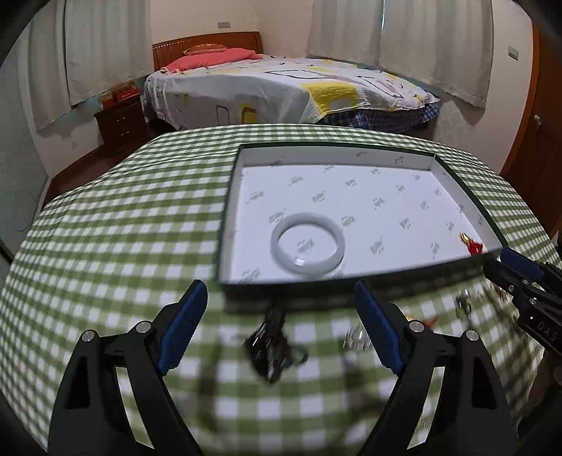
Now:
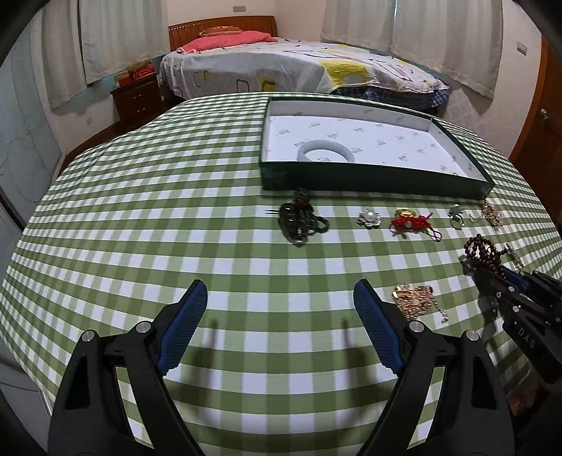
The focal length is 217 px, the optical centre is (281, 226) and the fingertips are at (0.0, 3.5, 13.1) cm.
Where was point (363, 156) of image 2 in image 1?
[356, 232]
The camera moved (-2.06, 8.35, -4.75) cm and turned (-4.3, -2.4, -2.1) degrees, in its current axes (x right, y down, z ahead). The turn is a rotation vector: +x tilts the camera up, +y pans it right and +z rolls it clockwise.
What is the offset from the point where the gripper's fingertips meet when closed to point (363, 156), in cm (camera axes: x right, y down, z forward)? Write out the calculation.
Match in image 1: (356, 232)
Lens distortion: too large to triangulate
Depth ≈ 26.1 cm
Right of the camera ≈ 10.8 cm
Down from the camera ≈ -9.2 cm
Offset = (right, down, depth) - fingertips = (10.8, -9.2, 26.1) - (0.0, 3.5, 13.1) = (10.8, -12.7, 13.0) cm
If I closed now, would that point be between the fingertips? no
